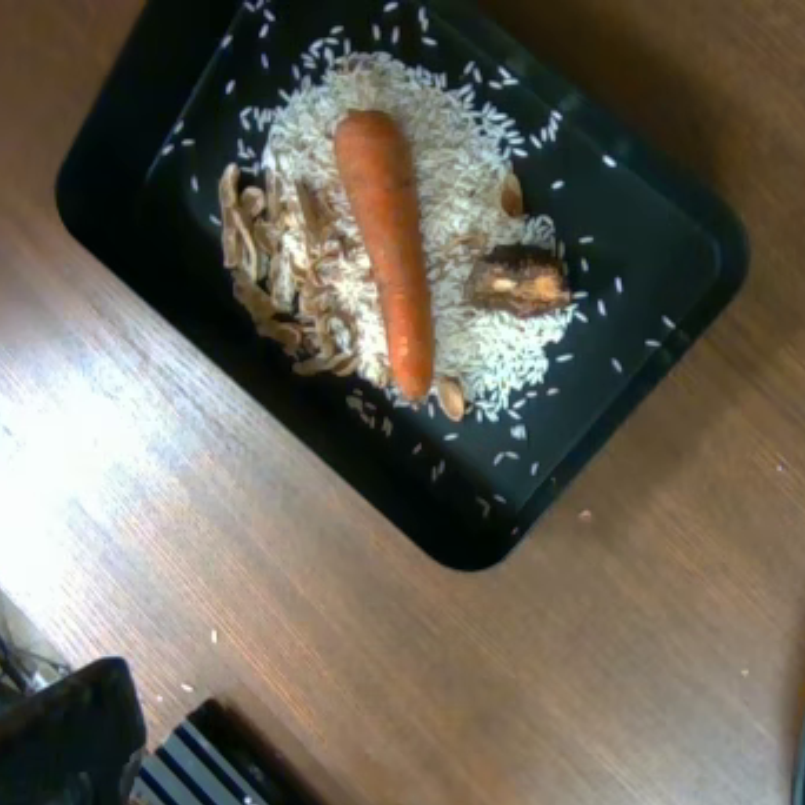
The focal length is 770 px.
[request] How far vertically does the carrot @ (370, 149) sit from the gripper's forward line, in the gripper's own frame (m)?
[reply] Up by 0.036 meters.
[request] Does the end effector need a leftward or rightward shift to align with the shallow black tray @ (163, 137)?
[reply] Left.
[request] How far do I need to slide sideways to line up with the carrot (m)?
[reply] Left by 0.062 meters.
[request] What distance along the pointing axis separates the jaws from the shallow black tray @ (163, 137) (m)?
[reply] 0.325 meters.
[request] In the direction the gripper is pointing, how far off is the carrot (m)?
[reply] 0.266 meters.
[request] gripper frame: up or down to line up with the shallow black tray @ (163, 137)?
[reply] Up.
